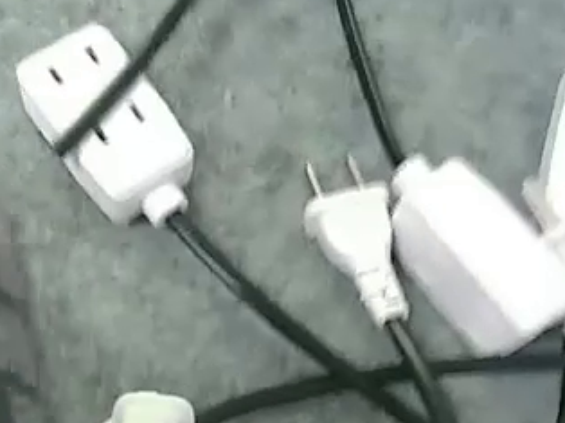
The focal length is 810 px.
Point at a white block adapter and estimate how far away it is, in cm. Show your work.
Location: (479, 256)
Edge pixels: (398, 172), (542, 331)
Size in pixels = sqrt((542 - 398)**2 + (331 - 172)**2) = 215 px
Actual size ~ 5.5 cm
Depth = focal length * actual size / size in pixels = 810 * 5.5 / 215 = 20.7 cm
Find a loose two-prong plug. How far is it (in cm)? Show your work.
Location: (349, 231)
Edge pixels: (321, 250), (390, 237)
Size in pixels = sqrt((390 - 321)**2 + (250 - 237)**2) = 70 px
Actual size ~ 1.9 cm
Depth = focal length * actual size / size in pixels = 810 * 1.9 / 70 = 22.0 cm
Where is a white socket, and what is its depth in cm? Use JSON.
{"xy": [103, 123], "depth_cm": 21.4}
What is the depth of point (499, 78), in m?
0.25
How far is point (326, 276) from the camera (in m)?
0.23
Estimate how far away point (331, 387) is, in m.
0.22
